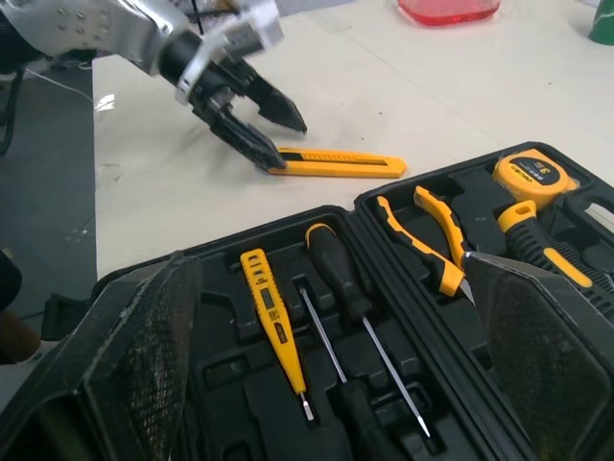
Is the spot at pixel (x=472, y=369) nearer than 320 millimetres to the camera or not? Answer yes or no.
yes
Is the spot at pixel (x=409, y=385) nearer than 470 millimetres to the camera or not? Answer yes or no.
yes
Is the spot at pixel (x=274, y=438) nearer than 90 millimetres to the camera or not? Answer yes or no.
no
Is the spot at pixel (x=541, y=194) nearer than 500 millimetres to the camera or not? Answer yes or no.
yes
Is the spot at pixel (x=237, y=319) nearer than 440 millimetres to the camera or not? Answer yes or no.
yes
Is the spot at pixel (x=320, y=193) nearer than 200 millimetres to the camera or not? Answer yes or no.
no
